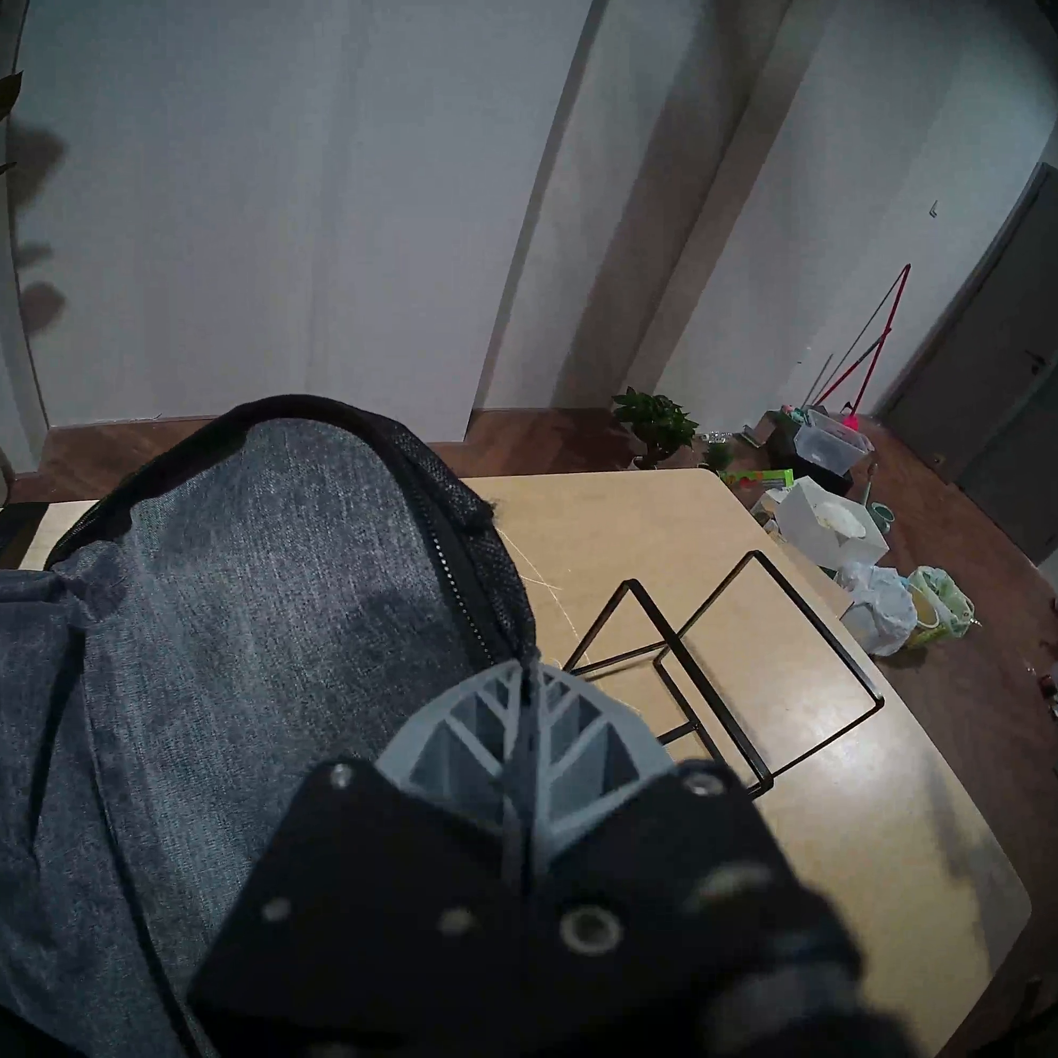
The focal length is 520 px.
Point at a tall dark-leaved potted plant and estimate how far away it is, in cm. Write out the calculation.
Position in the image: (656, 420)
Edges: (629, 386), (673, 454)
Apparent size = sqrt((673 - 629)^2 + (454 - 386)^2) = 81 px
True size: about 31.0 cm
Distance from the camera = focal length * true size / apparent size = 520 * 31.0 / 81 = 199.0 cm
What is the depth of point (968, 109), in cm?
187.6
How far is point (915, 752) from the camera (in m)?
0.434
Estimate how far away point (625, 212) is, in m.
1.666
